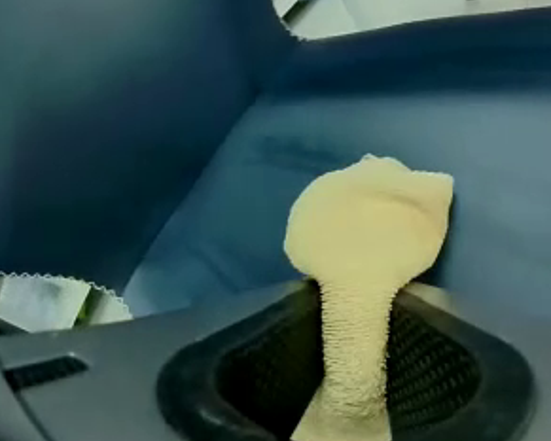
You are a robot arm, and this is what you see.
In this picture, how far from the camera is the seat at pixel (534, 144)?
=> approximately 10.1 cm
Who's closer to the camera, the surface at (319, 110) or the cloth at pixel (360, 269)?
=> the cloth at pixel (360, 269)
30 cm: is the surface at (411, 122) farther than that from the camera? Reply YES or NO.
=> NO
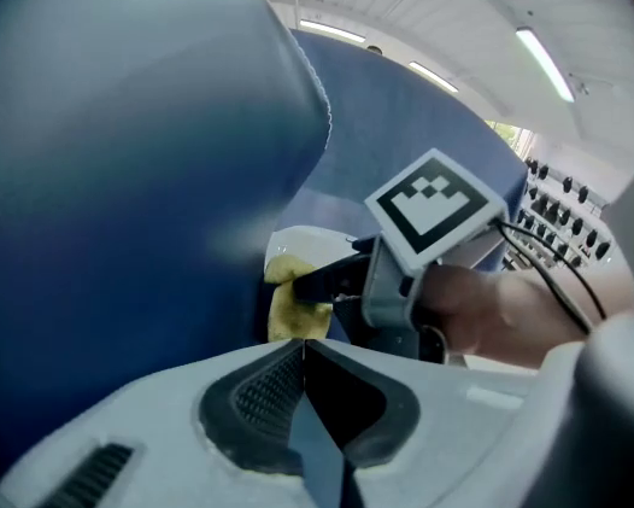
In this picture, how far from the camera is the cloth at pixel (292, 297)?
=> approximately 19.8 cm
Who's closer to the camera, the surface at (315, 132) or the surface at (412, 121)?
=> the surface at (315, 132)
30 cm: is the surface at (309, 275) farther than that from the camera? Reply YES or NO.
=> NO
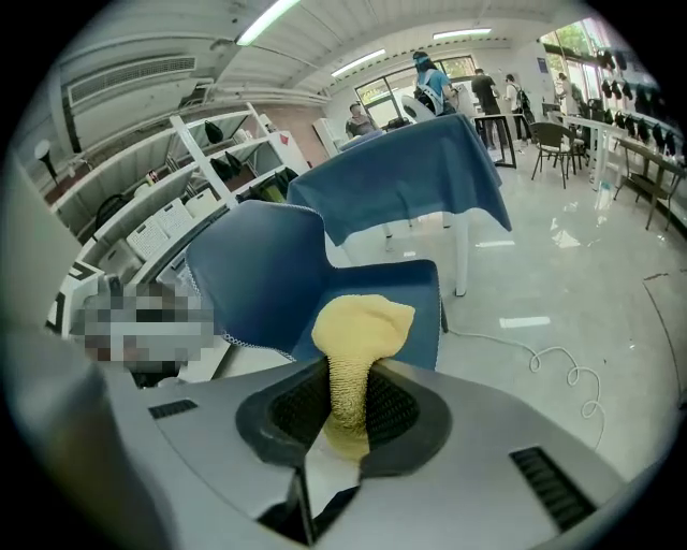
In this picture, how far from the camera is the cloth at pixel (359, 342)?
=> approximately 9.9 cm
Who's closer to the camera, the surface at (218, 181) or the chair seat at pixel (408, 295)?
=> the chair seat at pixel (408, 295)
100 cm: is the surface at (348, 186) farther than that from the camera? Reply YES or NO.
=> NO
